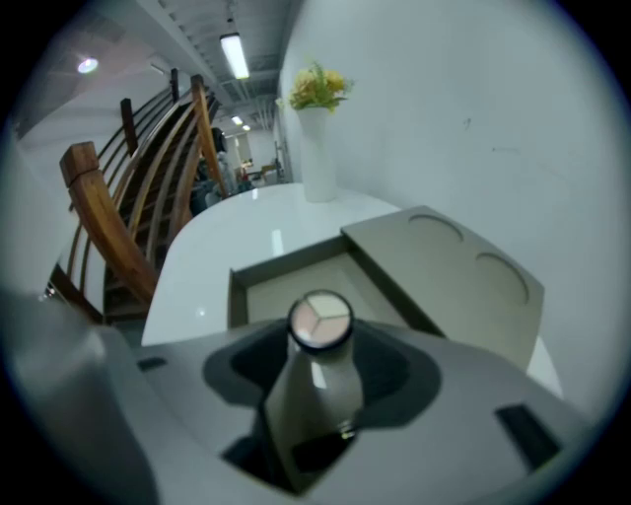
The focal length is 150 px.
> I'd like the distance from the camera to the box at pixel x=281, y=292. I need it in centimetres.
Approximately 17.4 cm.
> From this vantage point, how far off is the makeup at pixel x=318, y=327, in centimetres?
Approximately 10.5 cm.
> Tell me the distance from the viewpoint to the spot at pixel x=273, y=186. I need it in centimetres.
Approximately 60.0 cm.
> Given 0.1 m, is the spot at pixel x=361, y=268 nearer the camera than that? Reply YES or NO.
NO.
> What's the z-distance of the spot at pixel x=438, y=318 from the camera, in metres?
Approximately 0.088 m.
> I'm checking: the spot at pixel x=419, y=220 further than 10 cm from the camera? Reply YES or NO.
YES.
